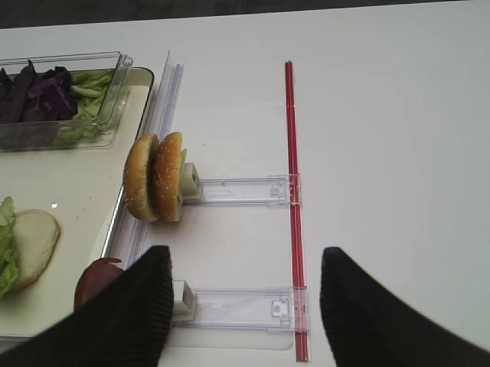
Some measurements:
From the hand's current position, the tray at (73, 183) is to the left.
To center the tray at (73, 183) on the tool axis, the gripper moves 20.2 centimetres left and 10.2 centimetres down.
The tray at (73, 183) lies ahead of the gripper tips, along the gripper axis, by 30.8 centimetres.
